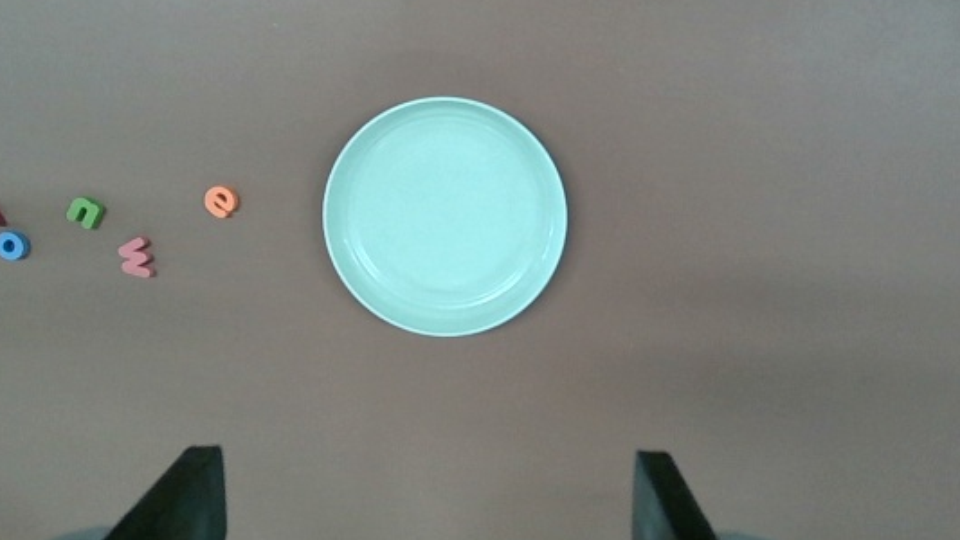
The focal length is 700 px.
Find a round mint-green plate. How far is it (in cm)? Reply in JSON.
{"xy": [443, 191], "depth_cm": 58.3}
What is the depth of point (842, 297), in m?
0.593
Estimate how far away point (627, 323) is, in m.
0.604
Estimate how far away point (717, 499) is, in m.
0.631
